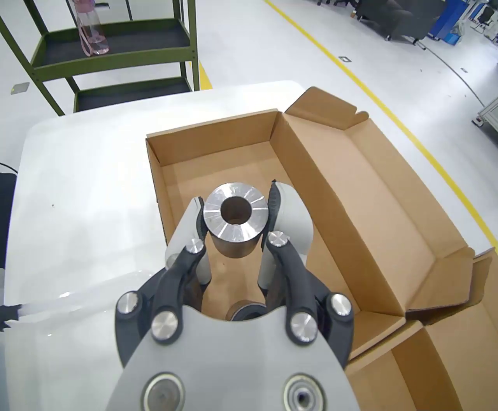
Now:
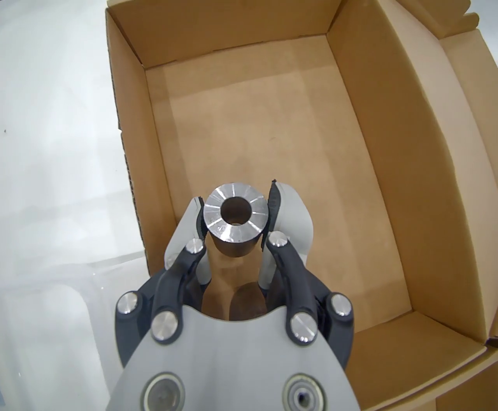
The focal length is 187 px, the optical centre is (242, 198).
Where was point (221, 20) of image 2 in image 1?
[208, 140]
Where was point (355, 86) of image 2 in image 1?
[288, 168]
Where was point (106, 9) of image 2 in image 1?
[146, 139]
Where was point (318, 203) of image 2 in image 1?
hidden
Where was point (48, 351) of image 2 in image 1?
[71, 381]
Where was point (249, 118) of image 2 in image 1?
hidden
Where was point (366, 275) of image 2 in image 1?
hidden
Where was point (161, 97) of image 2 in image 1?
[172, 182]
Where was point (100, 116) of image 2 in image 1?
[129, 195]
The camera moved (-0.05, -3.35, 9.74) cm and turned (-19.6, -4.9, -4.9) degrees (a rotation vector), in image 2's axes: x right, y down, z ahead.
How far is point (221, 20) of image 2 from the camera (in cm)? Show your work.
Same point in image 1: (208, 140)
Lens distortion: too large to triangulate
Depth ≈ 15.7 cm
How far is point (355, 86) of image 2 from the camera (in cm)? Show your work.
Same point in image 1: (288, 168)
Lens distortion: too large to triangulate
Depth ≈ 17.6 cm
